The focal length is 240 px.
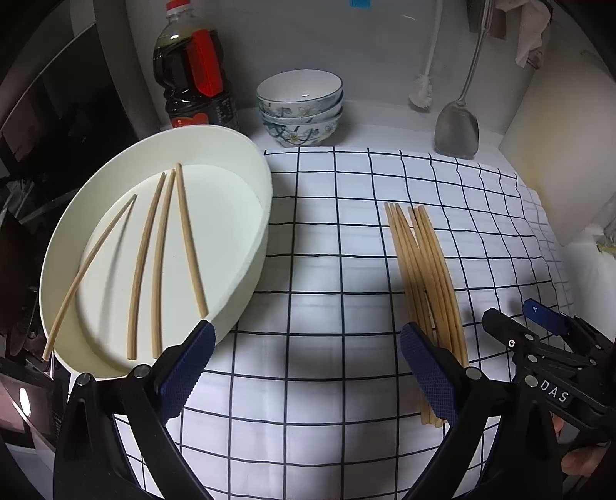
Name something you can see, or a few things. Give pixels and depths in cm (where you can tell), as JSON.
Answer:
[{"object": "brush", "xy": [422, 96], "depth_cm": 29.9}, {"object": "metal spatula", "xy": [456, 131], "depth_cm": 27.6}, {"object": "white oval dish", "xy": [254, 277]}, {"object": "dark sauce bottle", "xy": [193, 81], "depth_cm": 20.6}, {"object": "white board", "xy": [562, 154]}, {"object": "checked cloth", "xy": [327, 250], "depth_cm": 23.4}]

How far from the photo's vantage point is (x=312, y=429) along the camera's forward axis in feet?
0.50

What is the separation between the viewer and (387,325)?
197 millimetres

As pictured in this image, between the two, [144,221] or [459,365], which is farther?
[144,221]

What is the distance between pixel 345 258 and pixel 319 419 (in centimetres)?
15.0

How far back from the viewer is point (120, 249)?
0.21m

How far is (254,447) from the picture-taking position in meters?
0.14

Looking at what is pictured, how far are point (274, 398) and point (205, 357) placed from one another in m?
0.10

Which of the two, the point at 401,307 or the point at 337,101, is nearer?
the point at 401,307

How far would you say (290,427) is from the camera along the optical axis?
152 millimetres

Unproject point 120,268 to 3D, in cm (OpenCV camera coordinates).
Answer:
(-20.4, 1.2, 19.8)

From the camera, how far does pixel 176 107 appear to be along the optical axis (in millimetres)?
226

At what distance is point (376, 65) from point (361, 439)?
475 millimetres

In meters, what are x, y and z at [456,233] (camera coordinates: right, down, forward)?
(0.180, -0.029, 0.246)

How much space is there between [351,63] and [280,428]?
0.47m

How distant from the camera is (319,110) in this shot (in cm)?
24.7

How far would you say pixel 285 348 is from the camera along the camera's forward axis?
0.613 ft

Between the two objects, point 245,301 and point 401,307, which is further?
point 401,307
